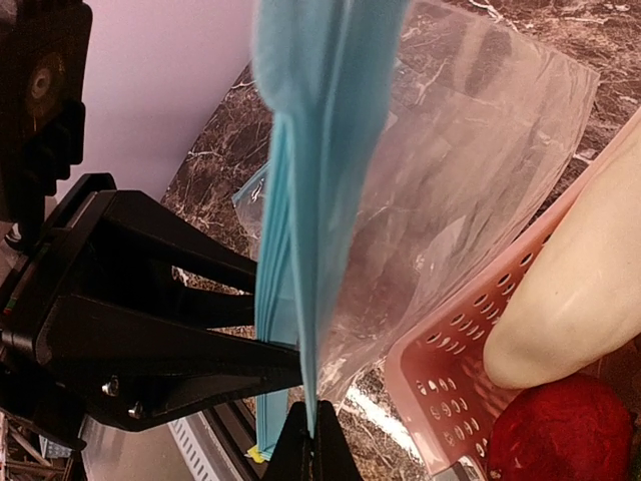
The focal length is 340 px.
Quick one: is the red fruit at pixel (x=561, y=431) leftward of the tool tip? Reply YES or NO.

NO

